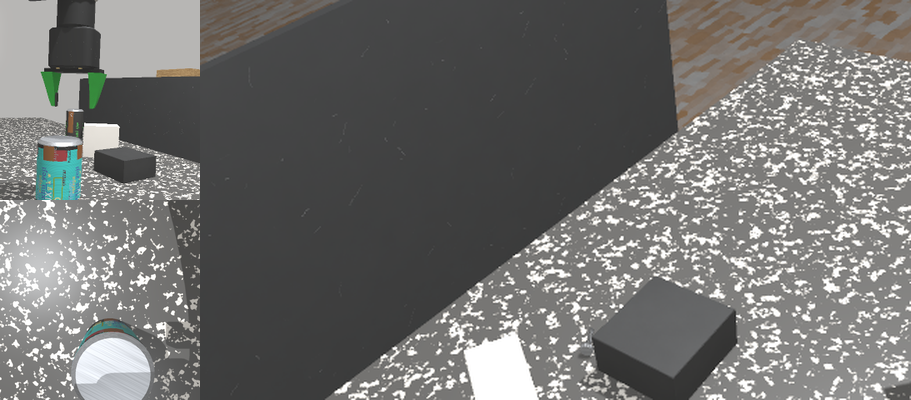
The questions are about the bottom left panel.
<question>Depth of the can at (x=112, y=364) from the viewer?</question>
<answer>18.4 centimeters</answer>
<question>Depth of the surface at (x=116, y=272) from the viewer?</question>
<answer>30.5 centimeters</answer>
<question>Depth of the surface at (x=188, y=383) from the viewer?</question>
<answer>30.6 centimeters</answer>
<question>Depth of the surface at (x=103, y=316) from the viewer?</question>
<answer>30.6 centimeters</answer>
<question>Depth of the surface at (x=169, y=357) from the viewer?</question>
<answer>30.5 centimeters</answer>
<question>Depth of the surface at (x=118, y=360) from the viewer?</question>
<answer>18.4 centimeters</answer>
